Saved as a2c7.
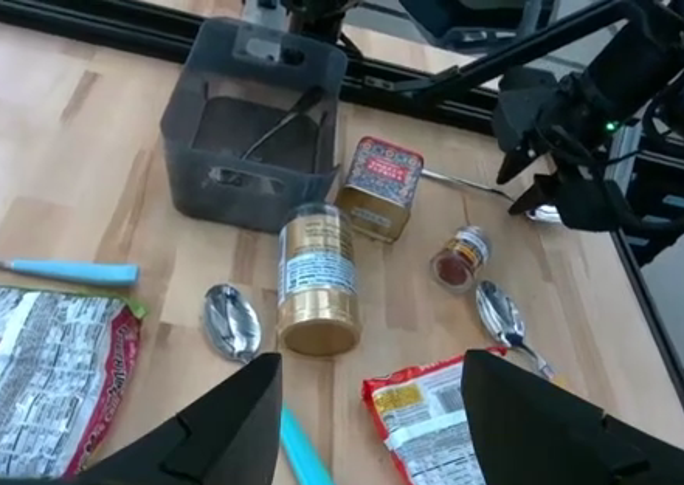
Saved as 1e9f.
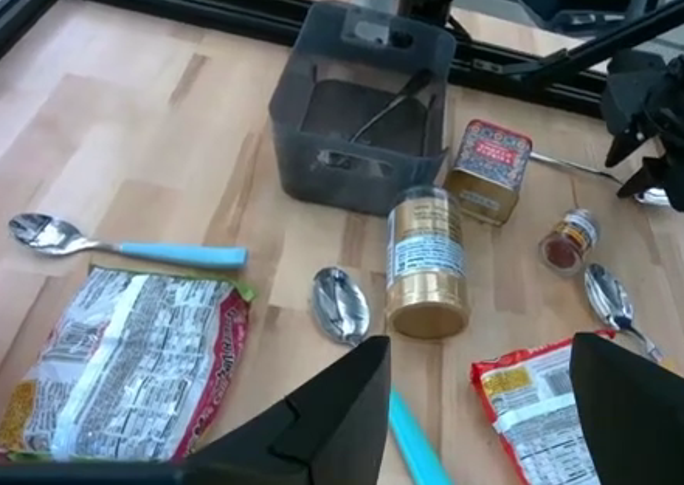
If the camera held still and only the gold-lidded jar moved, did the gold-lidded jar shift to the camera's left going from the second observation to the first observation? yes
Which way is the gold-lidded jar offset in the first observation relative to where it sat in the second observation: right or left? left
